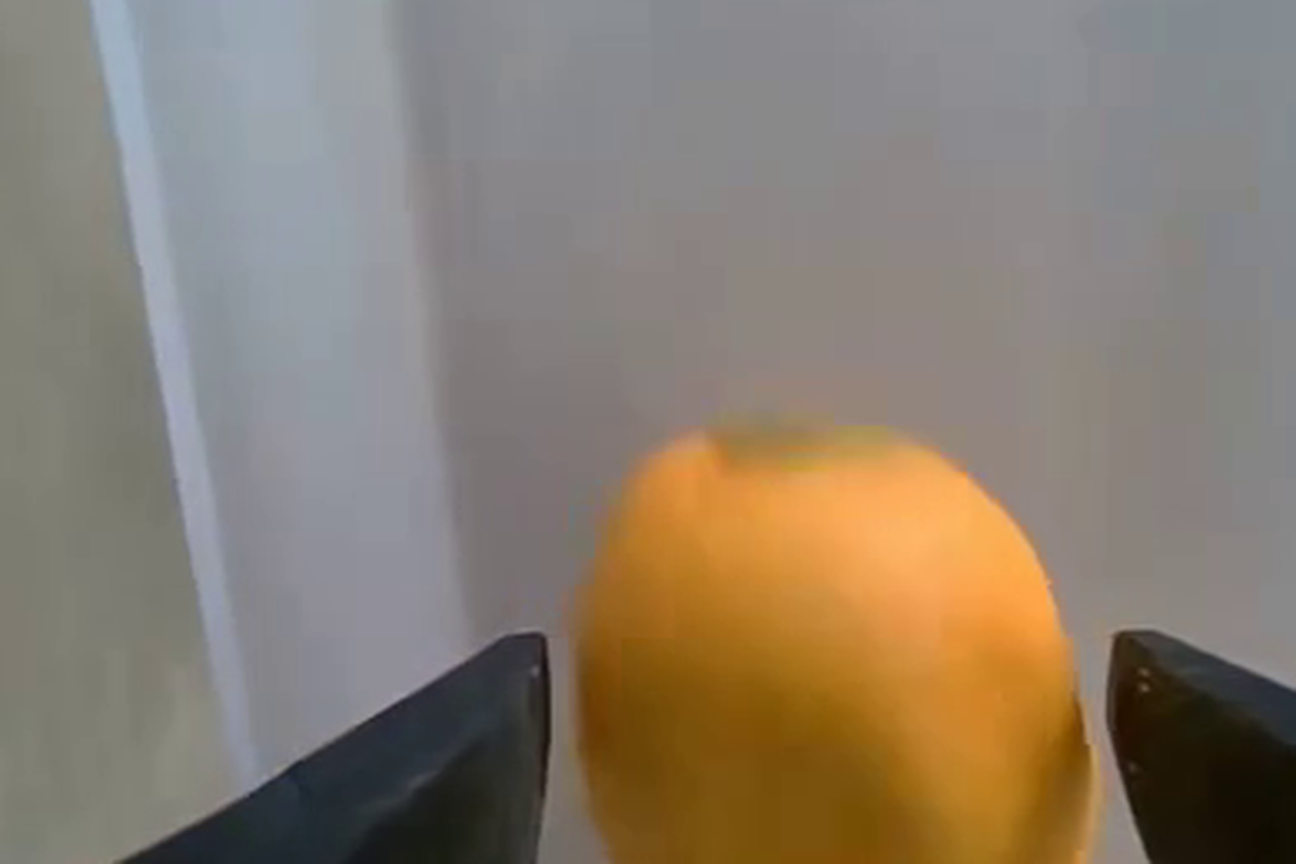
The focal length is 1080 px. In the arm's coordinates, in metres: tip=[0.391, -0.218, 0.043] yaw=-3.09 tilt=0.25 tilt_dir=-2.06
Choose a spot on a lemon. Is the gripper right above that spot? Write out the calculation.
Lemon: at (825, 739)
Spot straight below the gripper: (852, 677)
Offset right in the image ≈ -0.005 m
Offset up in the image ≈ -0.003 m
Image right, in the arm's axes = (cos(yaw), sin(yaw)) = (cos(-3.09), sin(-3.09)) = (-0.999, -0.052)
Image up, in the arm's axes = (-sin(yaw), cos(yaw)) = (0.052, -0.999)
Move = offset right * image right + offset up * image up = -0.005 * (-0.999, -0.052) + (-0.003) * (0.052, -0.999) = (0.005, 0.003) m
Target = tip + move = (0.391, -0.218) + (0.005, 0.003) = (0.396, -0.215) m
Length of the move = sqrt(0.005^2 + 0.003^2) = 0.006 m
Lined up (within 0.02 m)? 0.006 < 0.02, so yes
